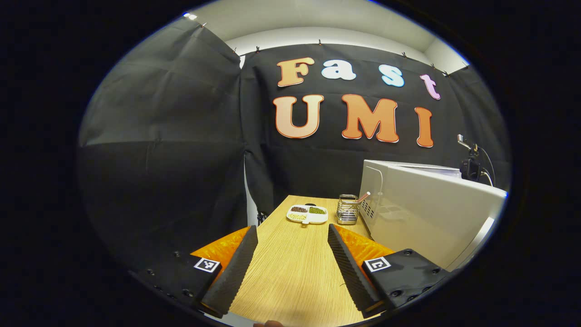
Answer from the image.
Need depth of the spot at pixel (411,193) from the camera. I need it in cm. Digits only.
21.6
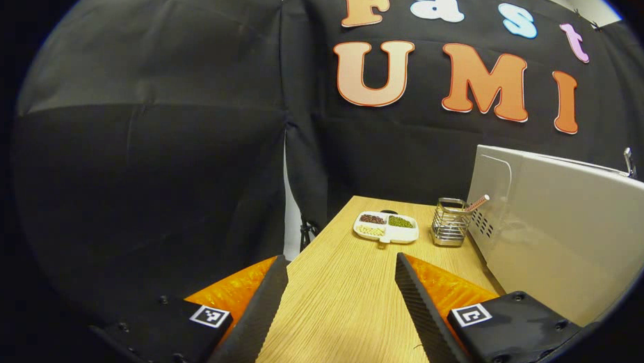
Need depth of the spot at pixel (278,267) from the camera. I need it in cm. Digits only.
13.7
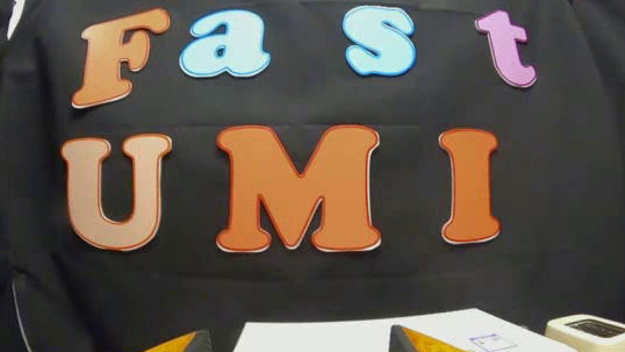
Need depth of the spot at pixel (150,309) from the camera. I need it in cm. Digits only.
79.1
